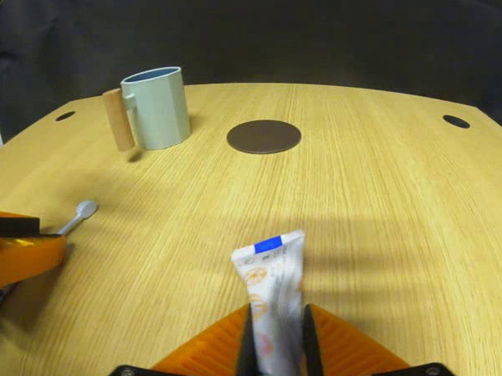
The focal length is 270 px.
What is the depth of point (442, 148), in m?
0.301
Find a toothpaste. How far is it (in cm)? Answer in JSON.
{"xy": [268, 261], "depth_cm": 15.4}
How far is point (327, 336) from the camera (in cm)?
10.4
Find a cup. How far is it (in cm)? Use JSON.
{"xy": [149, 97], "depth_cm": 24.8}
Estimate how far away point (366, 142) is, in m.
0.308
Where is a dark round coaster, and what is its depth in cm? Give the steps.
Pixel: (263, 136)
Opposite edges: (227, 136), (300, 136)
Size in the image = 300 − 227 = 73 px
Physical size ≈ 9.0 cm
Distance = focal length × physical size / size in the image = 270 × 9.0 / 73 = 33.3 cm
